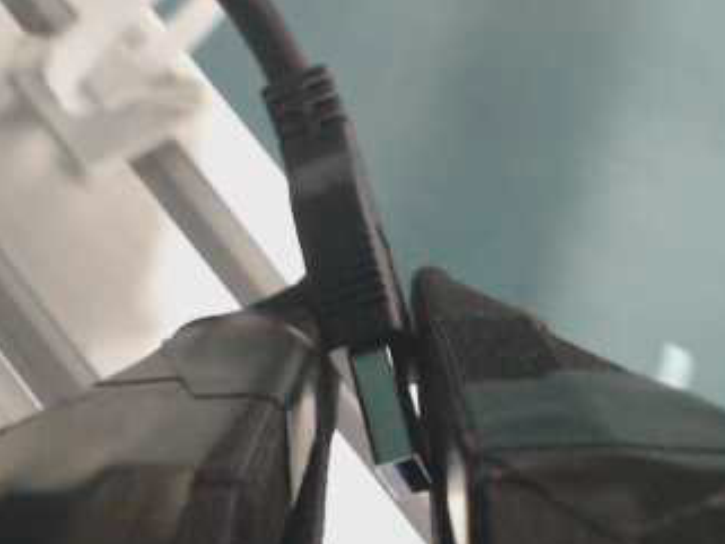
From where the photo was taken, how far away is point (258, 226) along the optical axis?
19.7 centimetres

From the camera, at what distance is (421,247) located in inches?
9.22

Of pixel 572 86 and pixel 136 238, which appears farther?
pixel 572 86

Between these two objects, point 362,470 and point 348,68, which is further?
point 348,68

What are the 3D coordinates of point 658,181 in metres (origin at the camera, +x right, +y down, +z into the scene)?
(0.053, -0.016, 0.257)

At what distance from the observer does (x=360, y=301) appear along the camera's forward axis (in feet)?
0.507

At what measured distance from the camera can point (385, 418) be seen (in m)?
0.154

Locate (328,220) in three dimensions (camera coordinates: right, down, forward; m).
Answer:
(-0.004, -0.006, 0.157)

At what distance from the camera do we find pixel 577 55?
0.261m

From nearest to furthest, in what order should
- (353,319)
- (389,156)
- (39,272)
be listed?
(353,319)
(39,272)
(389,156)

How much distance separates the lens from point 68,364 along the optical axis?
0.593ft

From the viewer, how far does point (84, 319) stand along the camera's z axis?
183 mm

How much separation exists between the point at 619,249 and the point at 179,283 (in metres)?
0.091

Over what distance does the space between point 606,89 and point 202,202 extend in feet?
0.313

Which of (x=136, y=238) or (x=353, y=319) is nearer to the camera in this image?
(x=353, y=319)

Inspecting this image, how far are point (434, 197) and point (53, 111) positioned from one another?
0.074 metres

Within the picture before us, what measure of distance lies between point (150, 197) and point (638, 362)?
0.093m

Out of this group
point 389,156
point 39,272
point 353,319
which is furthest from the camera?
point 389,156

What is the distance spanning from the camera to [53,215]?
18.6 centimetres

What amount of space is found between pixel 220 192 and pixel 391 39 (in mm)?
64

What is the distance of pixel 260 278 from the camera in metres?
0.195

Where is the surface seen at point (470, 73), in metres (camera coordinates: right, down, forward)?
(0.019, -0.035, 0.250)
